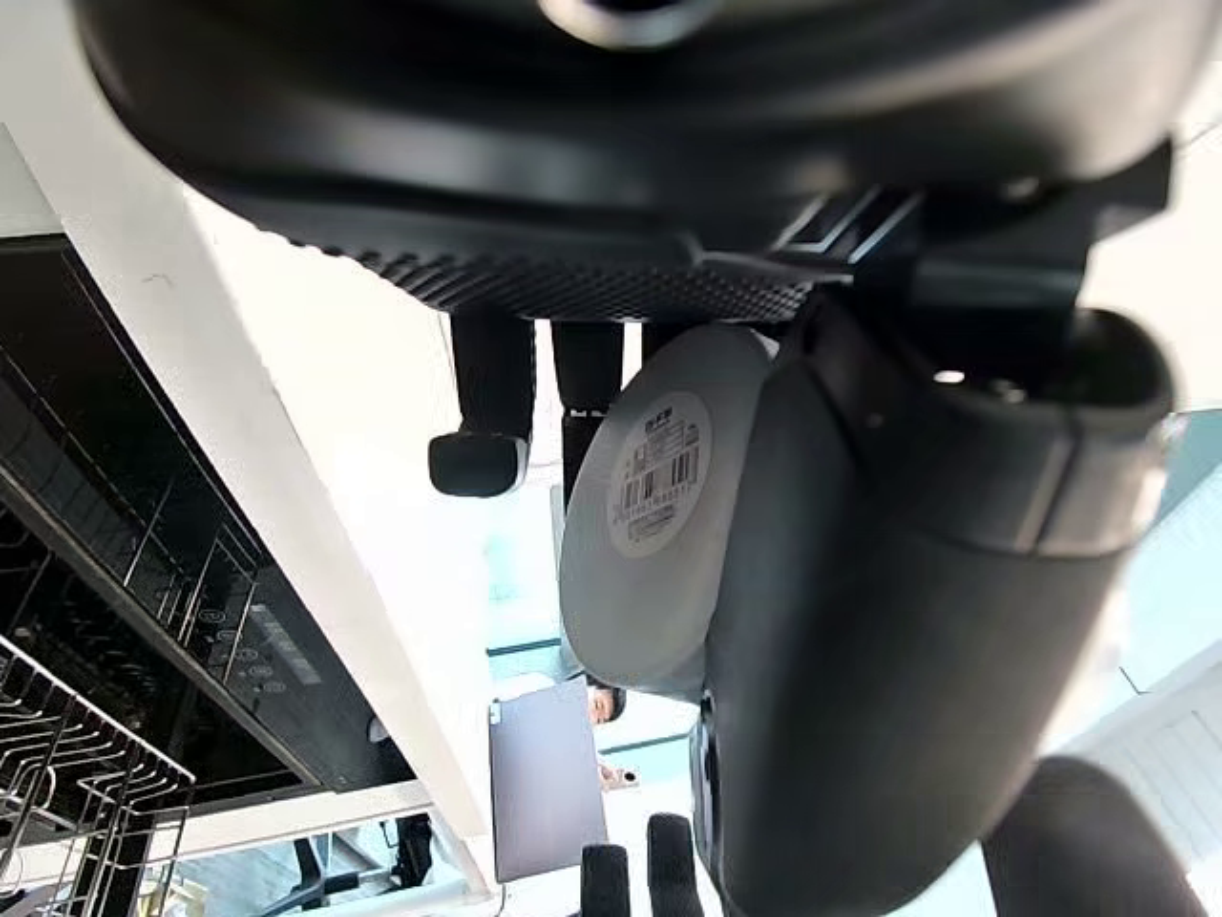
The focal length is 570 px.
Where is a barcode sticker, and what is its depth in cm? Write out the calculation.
Pixel: (663, 457)
Endpoints: (631, 557), (686, 394)
Apparent size = √((686 - 631)² + (557 - 394)²) = 172 px
Physical size ≈ 2.9 cm
Depth = focal length × physical size / apparent size = 570 × 2.9 / 172 = 9.6 cm
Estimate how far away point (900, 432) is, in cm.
4.5
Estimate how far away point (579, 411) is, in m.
0.154
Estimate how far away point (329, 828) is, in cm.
70.3
